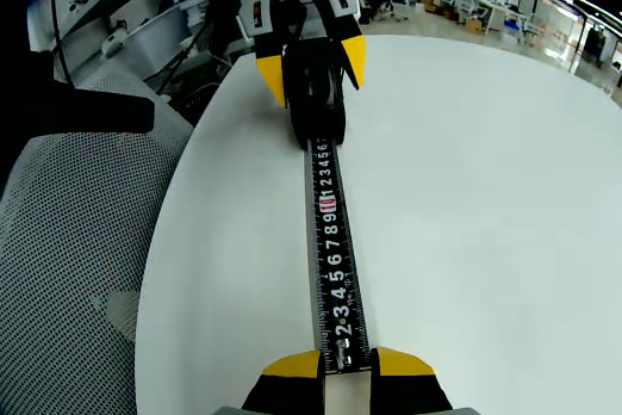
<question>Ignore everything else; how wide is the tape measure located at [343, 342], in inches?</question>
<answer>About 1.0 in.</answer>
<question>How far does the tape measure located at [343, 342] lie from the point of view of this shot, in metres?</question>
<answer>The tape measure located at [343, 342] sits about 0.112 m away.</answer>
